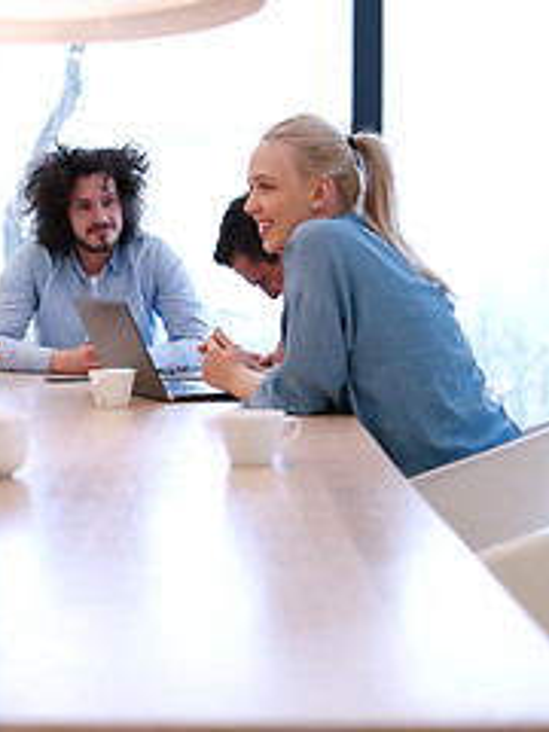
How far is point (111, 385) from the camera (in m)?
2.568
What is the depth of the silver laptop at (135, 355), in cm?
285.5
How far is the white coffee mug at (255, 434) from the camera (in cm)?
170.8
